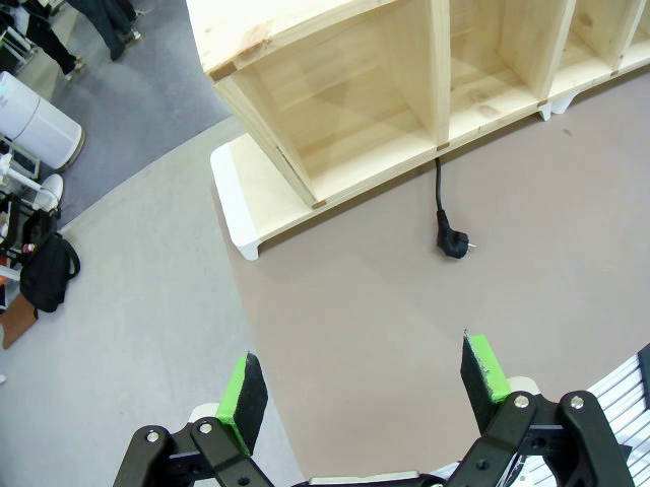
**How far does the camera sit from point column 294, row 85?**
0.52 m

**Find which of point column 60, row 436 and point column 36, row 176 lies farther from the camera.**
Point column 36, row 176

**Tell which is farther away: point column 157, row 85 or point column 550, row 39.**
Point column 157, row 85

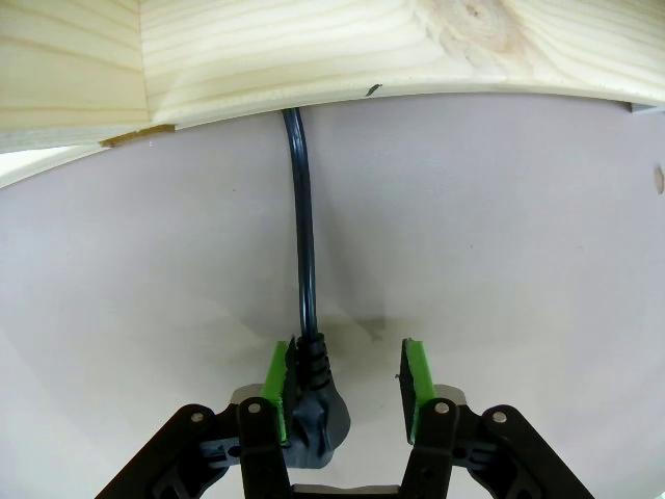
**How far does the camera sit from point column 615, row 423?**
0.20 m

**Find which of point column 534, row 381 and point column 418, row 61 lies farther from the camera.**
Point column 534, row 381

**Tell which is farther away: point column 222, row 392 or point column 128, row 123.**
Point column 222, row 392

